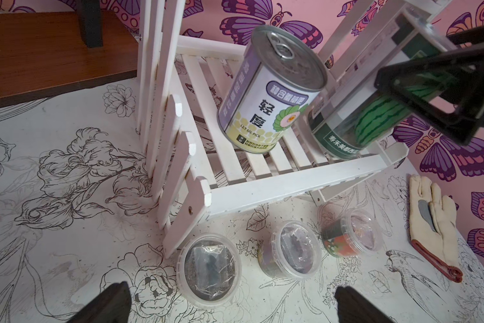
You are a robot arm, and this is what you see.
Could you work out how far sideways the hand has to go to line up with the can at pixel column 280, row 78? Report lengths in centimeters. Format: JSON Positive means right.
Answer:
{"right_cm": 3.5}
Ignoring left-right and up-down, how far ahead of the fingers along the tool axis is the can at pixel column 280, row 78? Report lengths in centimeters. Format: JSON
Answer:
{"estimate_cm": 11.2}
